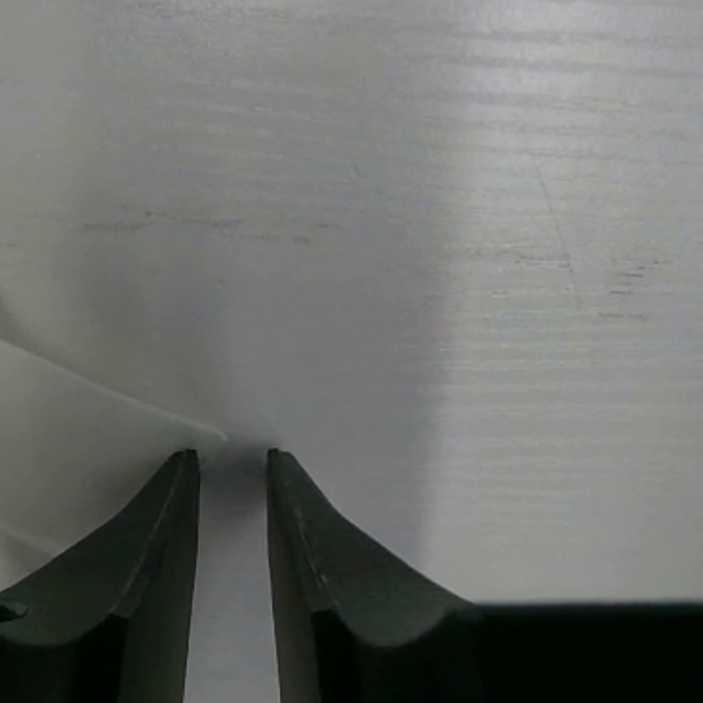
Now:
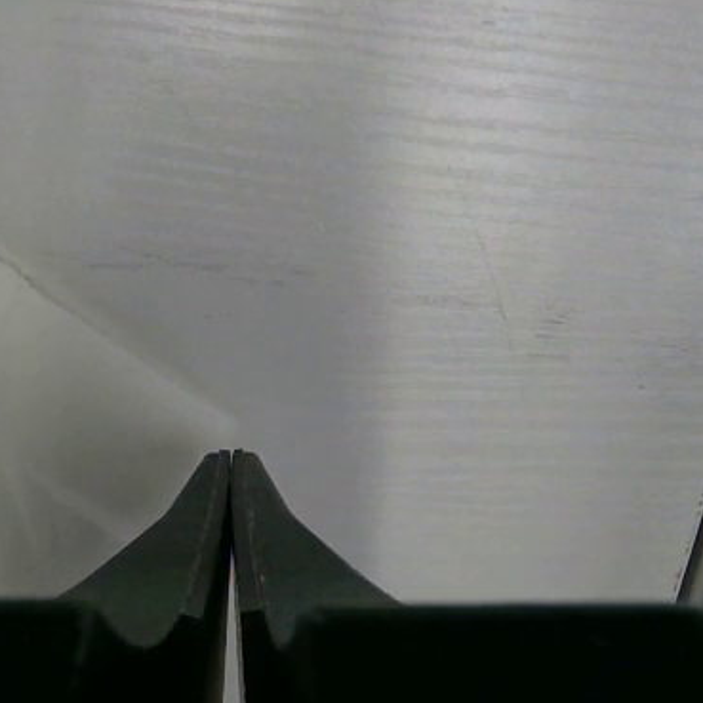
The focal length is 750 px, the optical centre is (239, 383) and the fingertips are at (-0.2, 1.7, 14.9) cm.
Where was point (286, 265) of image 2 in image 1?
[311, 218]
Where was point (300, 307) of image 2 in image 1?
[328, 268]
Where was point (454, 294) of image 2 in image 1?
[511, 246]
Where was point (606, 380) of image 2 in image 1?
[694, 342]
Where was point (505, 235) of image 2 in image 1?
[573, 173]
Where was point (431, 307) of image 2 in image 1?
[484, 262]
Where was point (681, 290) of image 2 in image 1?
out of view
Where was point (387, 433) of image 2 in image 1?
[434, 410]
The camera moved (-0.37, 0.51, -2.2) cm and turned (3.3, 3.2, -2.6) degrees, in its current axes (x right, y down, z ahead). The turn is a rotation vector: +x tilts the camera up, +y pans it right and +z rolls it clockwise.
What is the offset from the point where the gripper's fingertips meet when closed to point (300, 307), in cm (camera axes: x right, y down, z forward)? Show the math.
In image 1: (328, 268)
Lens distortion: small
With the camera's turn undone = (328, 268) rotated by (-3.3, -3.2, 2.6) degrees = (289, 315)
Shift in x = 289 - 300 = -11 px
Pixels from centre = 289 - 239 = 50 px
Depth = (focal length * move right - pixels from centre * move ahead) / shift = (750 * (-0.37) - 50 * (-2.2)) / (-11) = (-277.5 - (-110)) / (-11) = -167.5 / (-11) = 15.2 cm
Right of the camera = (x - centre x) * depth / focal length = (300 - 239) * 15.2 / 750 = 1.2 cm
Down from the camera = (y - centre y) * depth / focal length = (307 - 383) * 15.2 / 750 = -1.5 cm
From the fingertips = (right, down, depth) - fingertips = (1.2, -1.5, 15.2) - (-0.2, 1.7, 14.9) = (1.4, -3.2, 0.3) cm
Would the fingertips close on that exact spot? no
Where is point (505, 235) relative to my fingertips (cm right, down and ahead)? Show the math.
In image 1: (573, 173)
Lens distortion: small
With the camera's turn undone = (573, 173) rotated by (-3.3, -3.2, 2.6) degrees = (528, 237)
Shift in x = 528 - 505 = 23 px
Pixels from centre = 528 - 239 = 289 px
Depth = (focal length * move right - pixels from centre * move ahead) / shift = (750 * (-0.37) - 289 * (-2.2)) / 23 = (-277.5 - (-635.8)) / 23 = 358.3 / 23 = 15.6 cm
Right of the camera = (x - centre x) * depth / focal length = (505 - 239) * 15.6 / 750 = 5.5 cm
Down from the camera = (y - centre y) * depth / focal length = (235 - 383) * 15.6 / 750 = -3.1 cm
From the fingertips = (right, down, depth) - fingertips = (5.5, -3.1, 15.6) - (-0.2, 1.7, 14.9) = (5.7, -4.8, 0.7) cm
Would the fingertips close on that exact spot? no
